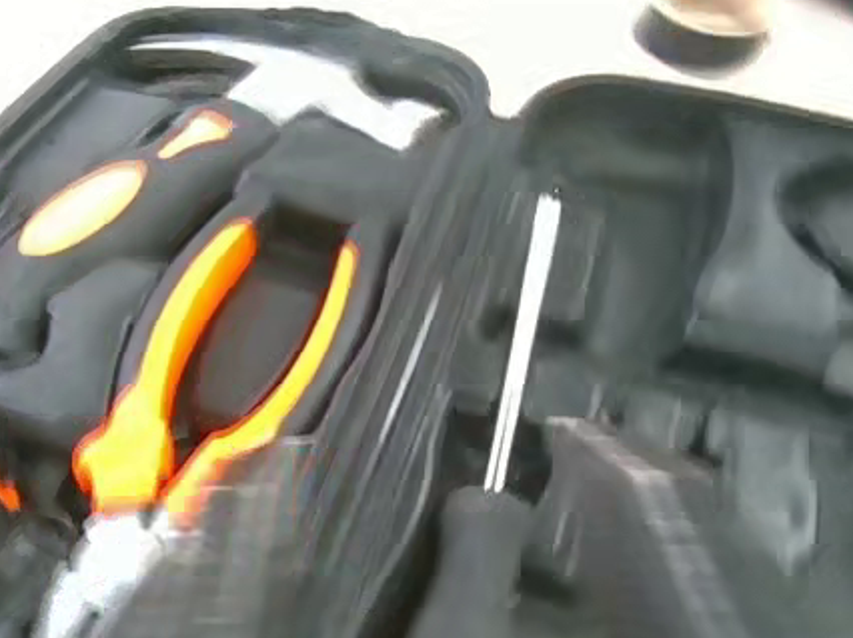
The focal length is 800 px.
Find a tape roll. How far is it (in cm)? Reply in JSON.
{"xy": [705, 25], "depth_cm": 29.3}
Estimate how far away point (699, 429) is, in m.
0.189
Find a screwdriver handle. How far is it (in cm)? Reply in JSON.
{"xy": [145, 201], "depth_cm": 21.1}
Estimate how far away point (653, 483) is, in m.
0.075
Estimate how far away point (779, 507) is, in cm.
17.9
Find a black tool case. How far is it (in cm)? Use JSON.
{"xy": [771, 305], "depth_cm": 20.3}
